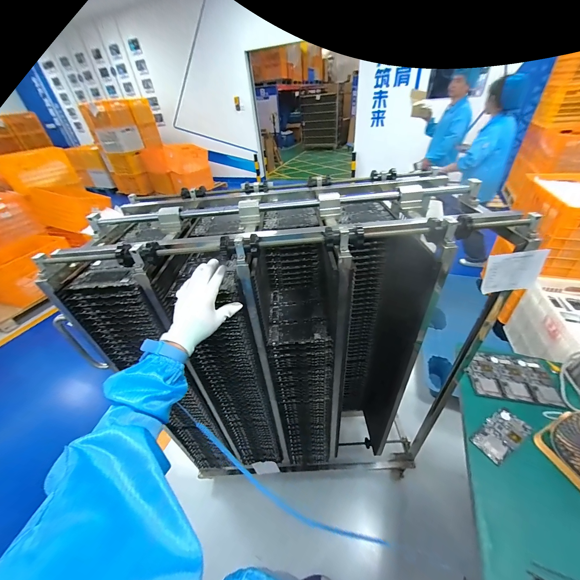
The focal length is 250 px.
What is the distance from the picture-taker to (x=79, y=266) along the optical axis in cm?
54.2

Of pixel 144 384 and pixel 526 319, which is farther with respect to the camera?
pixel 526 319

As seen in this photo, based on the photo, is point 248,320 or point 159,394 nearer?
point 159,394

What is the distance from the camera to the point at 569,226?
138.1cm

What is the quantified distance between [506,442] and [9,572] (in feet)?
2.90

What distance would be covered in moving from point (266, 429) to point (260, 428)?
28 millimetres

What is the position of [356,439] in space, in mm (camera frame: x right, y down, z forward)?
(322, 728, 1218)

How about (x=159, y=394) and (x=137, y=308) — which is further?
(x=137, y=308)

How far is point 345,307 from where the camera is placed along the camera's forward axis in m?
0.56

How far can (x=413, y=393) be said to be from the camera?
1.55m

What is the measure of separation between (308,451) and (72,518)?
959 mm

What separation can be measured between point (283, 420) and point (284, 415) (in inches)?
1.38

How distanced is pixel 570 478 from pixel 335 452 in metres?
0.72

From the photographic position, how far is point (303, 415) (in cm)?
88.2

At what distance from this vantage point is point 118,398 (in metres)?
0.35

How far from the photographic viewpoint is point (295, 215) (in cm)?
74.6

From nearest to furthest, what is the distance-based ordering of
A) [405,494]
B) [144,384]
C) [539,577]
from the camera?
[144,384] → [539,577] → [405,494]

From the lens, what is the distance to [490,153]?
2152 millimetres

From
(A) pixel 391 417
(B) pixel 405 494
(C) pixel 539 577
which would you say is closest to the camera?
(C) pixel 539 577

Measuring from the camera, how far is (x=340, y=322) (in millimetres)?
581

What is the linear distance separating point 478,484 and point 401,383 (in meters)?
0.26

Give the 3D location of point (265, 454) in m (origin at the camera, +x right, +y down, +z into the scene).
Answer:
(-0.104, 0.684, 1.038)

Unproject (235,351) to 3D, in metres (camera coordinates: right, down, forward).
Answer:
(-0.140, 0.158, 0.645)
